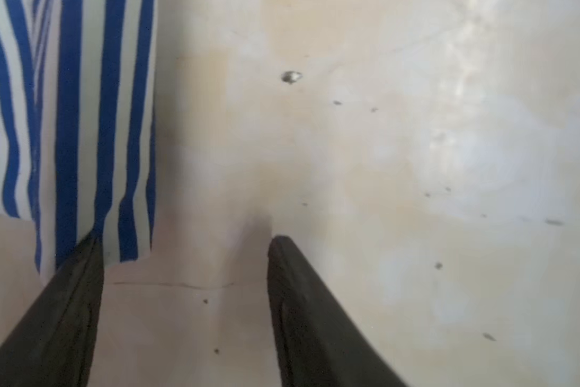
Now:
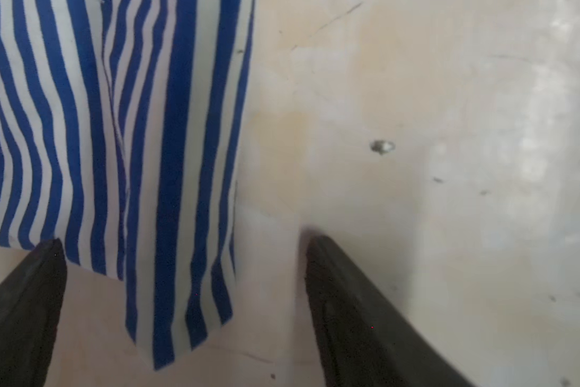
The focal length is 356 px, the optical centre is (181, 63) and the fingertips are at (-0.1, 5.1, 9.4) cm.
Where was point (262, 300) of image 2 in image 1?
[194, 233]
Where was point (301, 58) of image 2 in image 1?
out of view
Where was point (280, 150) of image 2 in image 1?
[204, 89]
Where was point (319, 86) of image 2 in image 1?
[236, 25]
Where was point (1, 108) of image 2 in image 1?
out of view
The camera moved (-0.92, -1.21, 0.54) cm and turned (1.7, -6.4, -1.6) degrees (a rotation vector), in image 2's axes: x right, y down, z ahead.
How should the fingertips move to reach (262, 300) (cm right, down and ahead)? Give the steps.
In image 1: (194, 233)
Lens distortion: small
Corrected for the turn = (194, 233) rotated by (-1.7, 6.4, 1.6) degrees = (230, 249)
Shift in y = 249 − 300 = -51 px
Pixels from centre = 249 − 63 = 186 px
Depth = (focal length × move down − pixels from centre × move ahead) / shift = (356 × (-1.21) − 186 × 0.54) / (-51) = (-430.76 − 100.44) / (-51) = -531.2 / (-51) = 10.4 cm
Right of the camera ≈ 2.4 cm
Down from the camera ≈ 6.5 cm
From the fingertips = (right, down, depth) − fingertips = (2.4, 6.5, 10.4) − (-0.1, 5.1, 9.4) = (2.5, 1.4, 1.0) cm
Between the fingers? maybe
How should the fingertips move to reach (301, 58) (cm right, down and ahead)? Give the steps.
In image 1: out of view, so can't triangulate
Depth ≈ 9.3 cm
Right of the camera = (x − centre x) × depth / focal length = (301 − 181) × 9.3 / 356 = 3.1 cm
Down from the camera = (y − centre y) × depth / focal length = (58 − 63) × 9.3 / 356 = -0.1 cm
From the fingertips = (right, down, depth) − fingertips = (3.1, -0.1, 9.3) − (-0.1, 5.1, 9.4) = (3.2, -5.2, -0.1) cm
Between the fingers? no
